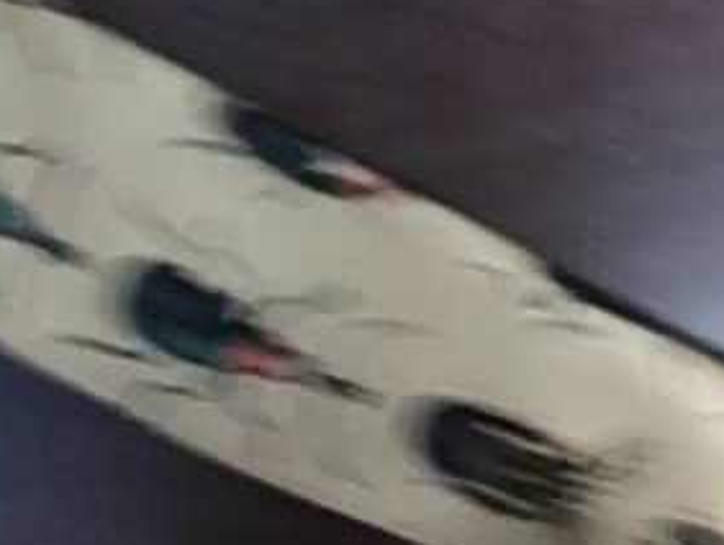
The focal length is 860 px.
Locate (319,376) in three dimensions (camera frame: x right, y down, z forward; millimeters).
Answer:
(-5, 12, 97)

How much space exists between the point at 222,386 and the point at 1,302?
0.097ft

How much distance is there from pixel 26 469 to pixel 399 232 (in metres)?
0.057

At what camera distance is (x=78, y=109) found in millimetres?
94

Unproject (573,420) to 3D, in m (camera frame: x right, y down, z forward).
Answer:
(0.023, 0.017, 0.093)

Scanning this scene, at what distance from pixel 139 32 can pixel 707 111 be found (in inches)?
2.52

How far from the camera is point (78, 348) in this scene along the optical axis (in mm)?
101

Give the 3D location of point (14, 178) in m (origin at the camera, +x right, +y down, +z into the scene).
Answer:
(-0.041, -0.010, 0.097)

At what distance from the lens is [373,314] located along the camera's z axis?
3.72 inches

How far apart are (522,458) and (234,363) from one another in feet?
0.112

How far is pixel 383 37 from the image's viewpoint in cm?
9.0

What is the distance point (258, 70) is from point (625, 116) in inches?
1.59

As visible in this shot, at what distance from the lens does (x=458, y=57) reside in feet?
0.295

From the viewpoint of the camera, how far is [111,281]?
9.8 cm

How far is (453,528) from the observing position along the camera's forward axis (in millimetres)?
99

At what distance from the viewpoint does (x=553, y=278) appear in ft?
0.307

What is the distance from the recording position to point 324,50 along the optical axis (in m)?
0.091

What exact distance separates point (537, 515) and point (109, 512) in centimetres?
5.3
